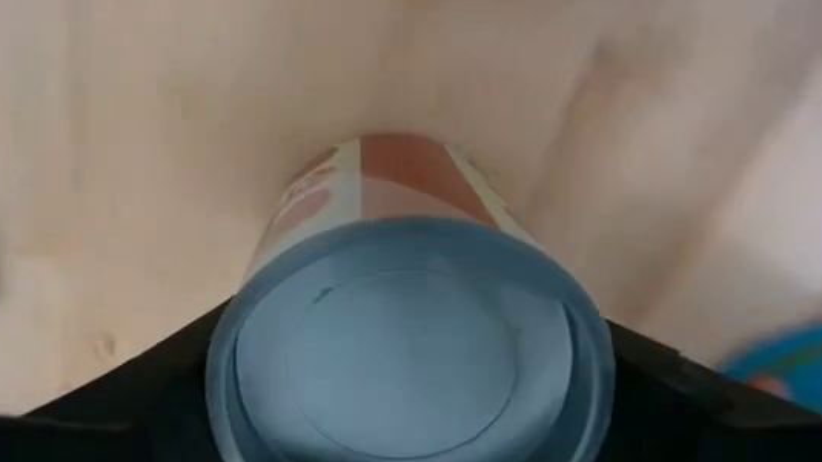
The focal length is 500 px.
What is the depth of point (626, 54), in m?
0.107
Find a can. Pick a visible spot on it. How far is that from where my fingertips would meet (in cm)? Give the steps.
Where the fingertips would meet: at (397, 311), depth ≈ 10.9 cm
Can: at (409, 359), depth ≈ 7.9 cm
Ahead = object depth - fingertip depth = 7.9 - 10.9 = -3.0 cm
Right of the fingertips ≈ -0.1 cm
Down from the fingertips ≈ 0.3 cm
Total distance = sqrt(ahead^2 + right^2 + down^2) = sqrt((-3.0)^2 + (-0.1)^2 + 0.3^2) = 3.0 cm
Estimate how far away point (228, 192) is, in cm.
12.1
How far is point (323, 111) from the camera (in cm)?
11.3
